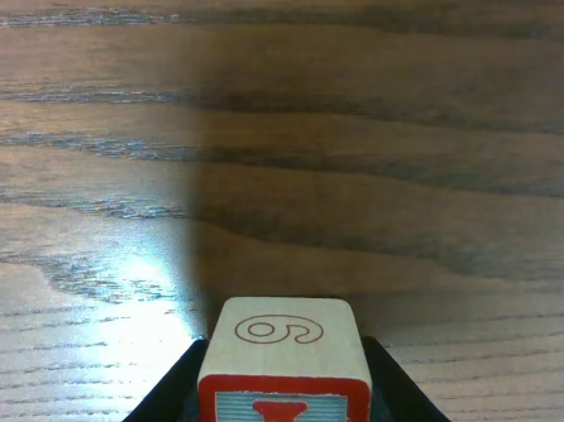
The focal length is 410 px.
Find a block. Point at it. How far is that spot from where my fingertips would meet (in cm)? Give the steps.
Where the fingertips would meet: pixel (276, 371), depth ≈ 9.5 cm
Block: pixel (285, 375), depth ≈ 7.0 cm
Forward = object depth - fingertip depth = 7.0 - 9.5 = -2.5 cm
Right of the fingertips ≈ 0.2 cm
Down from the fingertips ≈ -0.8 cm
Total distance = sqrt(forward^2 + right^2 + down^2) = sqrt((-2.5)^2 + 0.2^2 + (-0.8)^2) = 2.6 cm
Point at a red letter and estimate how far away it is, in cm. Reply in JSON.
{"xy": [278, 412], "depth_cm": 7.0}
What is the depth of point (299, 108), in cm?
8.7
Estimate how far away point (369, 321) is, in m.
0.101
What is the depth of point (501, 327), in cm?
10.1
